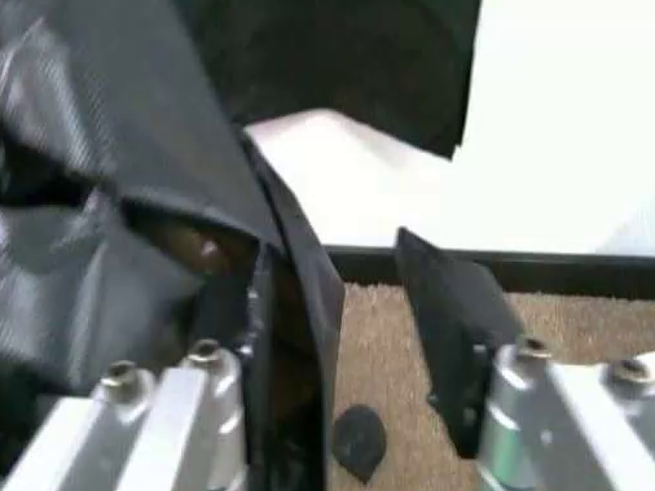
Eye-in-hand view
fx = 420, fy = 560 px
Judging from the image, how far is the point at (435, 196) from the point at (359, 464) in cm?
approximately 24.2cm
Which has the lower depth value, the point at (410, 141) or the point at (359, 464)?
the point at (410, 141)
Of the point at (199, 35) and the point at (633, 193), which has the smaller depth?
the point at (199, 35)
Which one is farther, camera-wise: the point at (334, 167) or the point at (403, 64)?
the point at (334, 167)
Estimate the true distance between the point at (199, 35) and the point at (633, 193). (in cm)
approximately 46.6cm
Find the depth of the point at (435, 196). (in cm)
approximately 49.6cm
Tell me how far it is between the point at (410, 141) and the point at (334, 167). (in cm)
approximately 11.1cm
